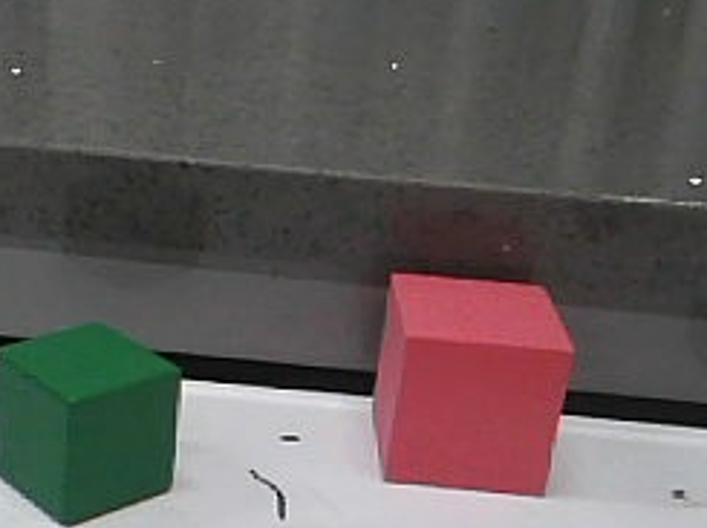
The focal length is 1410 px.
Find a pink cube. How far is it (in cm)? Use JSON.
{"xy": [477, 353], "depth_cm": 49.7}
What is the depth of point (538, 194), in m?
0.547
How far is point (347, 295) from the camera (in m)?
0.572
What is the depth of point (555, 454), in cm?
55.1
